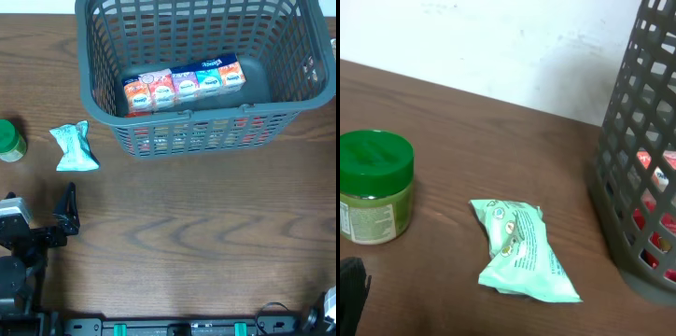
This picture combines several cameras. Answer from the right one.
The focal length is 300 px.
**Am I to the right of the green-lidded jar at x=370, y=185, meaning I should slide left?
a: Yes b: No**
a

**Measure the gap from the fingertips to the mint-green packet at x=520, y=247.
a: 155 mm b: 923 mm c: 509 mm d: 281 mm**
a

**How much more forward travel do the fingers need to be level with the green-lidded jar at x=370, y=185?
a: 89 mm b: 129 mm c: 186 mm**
b

